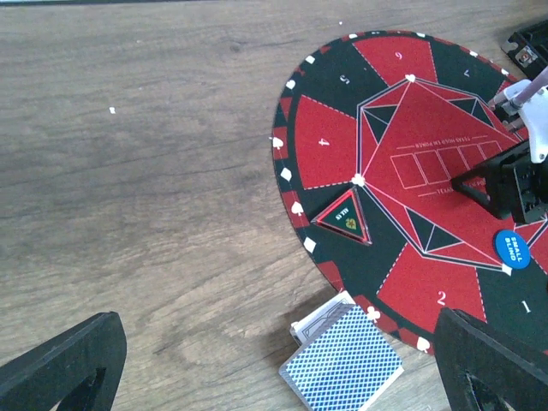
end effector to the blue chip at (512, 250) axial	0.276 metres.
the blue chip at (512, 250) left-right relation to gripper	Right.
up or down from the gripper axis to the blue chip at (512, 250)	Down.
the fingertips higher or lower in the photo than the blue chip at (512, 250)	Lower.
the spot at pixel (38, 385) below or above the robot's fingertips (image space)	Below.
